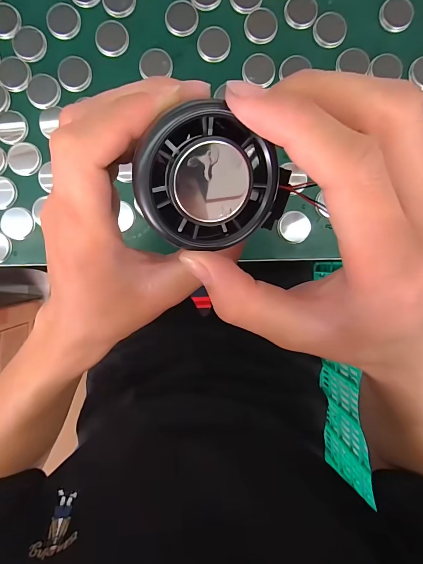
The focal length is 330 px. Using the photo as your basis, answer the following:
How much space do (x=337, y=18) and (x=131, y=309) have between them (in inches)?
13.37

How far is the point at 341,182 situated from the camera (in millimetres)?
100

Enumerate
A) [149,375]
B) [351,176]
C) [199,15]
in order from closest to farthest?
[351,176], [199,15], [149,375]

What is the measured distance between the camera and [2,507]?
8.87 inches

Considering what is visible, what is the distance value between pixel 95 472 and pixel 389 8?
0.496m

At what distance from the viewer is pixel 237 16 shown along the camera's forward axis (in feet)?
0.996

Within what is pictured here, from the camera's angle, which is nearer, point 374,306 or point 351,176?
point 351,176

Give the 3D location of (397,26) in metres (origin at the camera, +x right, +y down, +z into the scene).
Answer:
(0.178, -0.245, 0.316)

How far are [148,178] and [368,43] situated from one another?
12.89 inches

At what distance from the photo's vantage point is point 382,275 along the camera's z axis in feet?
0.368

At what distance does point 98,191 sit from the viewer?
0.120m

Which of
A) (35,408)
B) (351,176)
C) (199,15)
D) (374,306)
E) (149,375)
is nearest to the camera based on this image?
(351,176)

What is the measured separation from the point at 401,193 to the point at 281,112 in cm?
4.7

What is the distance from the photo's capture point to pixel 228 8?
0.303m

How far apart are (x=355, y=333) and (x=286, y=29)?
31.3 cm

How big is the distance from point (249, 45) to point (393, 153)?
0.274 meters

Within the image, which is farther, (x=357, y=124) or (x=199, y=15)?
(x=199, y=15)

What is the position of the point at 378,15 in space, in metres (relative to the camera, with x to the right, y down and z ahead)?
(0.159, -0.255, 0.313)

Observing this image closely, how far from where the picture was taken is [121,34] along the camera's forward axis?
297mm

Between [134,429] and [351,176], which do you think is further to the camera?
[134,429]

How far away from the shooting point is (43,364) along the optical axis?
0.198 meters

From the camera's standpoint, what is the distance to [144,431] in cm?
31.9

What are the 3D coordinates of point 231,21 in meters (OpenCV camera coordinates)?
(0.018, -0.244, 0.303)
